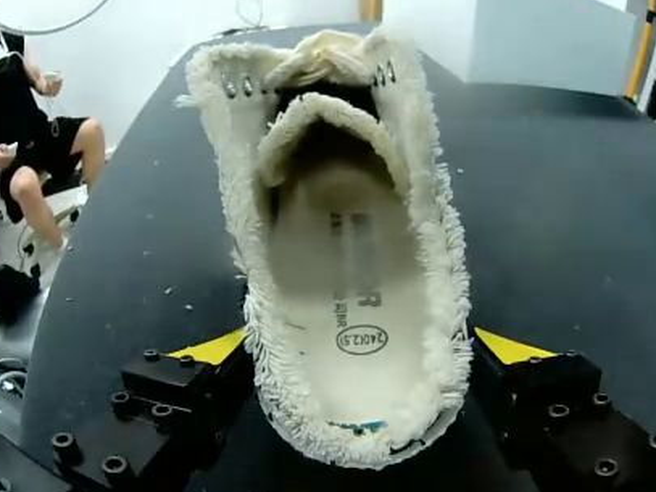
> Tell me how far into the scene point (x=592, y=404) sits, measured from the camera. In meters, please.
Estimated at 0.057 meters.
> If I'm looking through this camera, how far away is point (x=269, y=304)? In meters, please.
Close to 0.095 meters.
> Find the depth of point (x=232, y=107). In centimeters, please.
Roughly 11.3 centimeters.
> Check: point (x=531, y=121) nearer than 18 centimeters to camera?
no
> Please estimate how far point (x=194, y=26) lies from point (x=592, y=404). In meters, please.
~1.673 meters
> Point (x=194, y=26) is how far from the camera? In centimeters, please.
Close to 121.0 centimeters.
